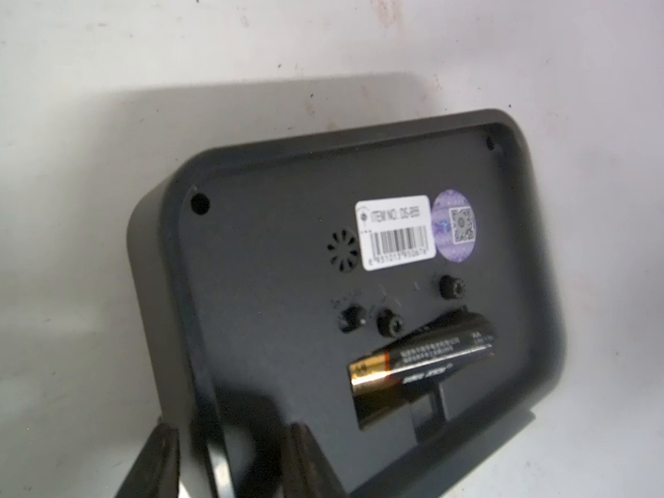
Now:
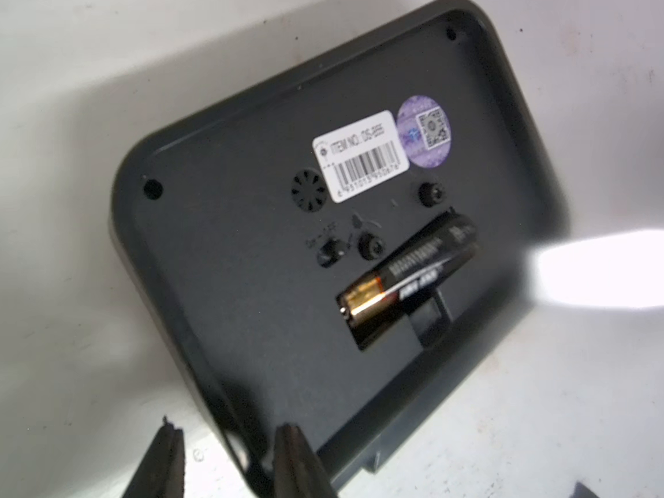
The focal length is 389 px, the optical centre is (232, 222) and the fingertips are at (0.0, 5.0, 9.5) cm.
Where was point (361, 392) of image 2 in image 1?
[353, 474]
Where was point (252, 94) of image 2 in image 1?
[311, 141]
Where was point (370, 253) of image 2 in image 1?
[389, 330]
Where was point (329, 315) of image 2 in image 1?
[337, 383]
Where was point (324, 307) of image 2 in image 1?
[335, 374]
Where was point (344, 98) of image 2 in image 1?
[392, 171]
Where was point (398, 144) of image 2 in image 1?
[429, 230]
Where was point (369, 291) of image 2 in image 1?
[374, 366]
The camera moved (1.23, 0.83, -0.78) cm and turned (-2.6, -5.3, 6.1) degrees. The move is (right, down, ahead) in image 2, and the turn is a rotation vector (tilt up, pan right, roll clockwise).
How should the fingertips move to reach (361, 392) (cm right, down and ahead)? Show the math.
Same point in image 1: (353, 474)
Lens distortion: small
Without the rotation = (353, 474) rotated by (2.6, 5.3, -6.1) degrees = (416, 442)
Disparity in x = 416 - 361 = 55 px
Pixels from centre = 416 - 232 = 184 px
Depth = (focal length * move right - pixels from centre * move ahead) / disparity = (389 * 1.23 - 184 * (-0.78)) / 55 = (478.47 - (-143.52)) / 55 = 621.99 / 55 = 11.3 cm
Right of the camera: about 3.8 cm
Down from the camera: about 4.6 cm
Offset = (right, down, depth) - fingertips = (3.8, 4.6, 11.3) - (0.0, 5.0, 9.5) = (3.8, -0.4, 1.8) cm
Between the fingers? no
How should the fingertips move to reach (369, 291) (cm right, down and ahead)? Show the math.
Same point in image 1: (374, 366)
Lens distortion: small
Without the rotation = (374, 366) rotated by (2.6, 5.3, -6.1) degrees = (428, 334)
Disparity in x = 428 - 369 = 59 px
Pixels from centre = 428 - 232 = 196 px
Depth = (focal length * move right - pixels from centre * move ahead) / disparity = (389 * 1.23 - 196 * (-0.78)) / 59 = (478.47 - (-152.88)) / 59 = 631.35 / 59 = 10.7 cm
Right of the camera = (x - centre x) * depth / focal length = (369 - 232) * 10.7 / 389 = 3.8 cm
Down from the camera = (y - centre y) * depth / focal length = (291 - 222) * 10.7 / 389 = 1.9 cm
Offset = (right, down, depth) - fingertips = (3.8, 1.9, 10.7) - (0.0, 5.0, 9.5) = (3.8, -3.1, 1.2) cm
Between the fingers? no
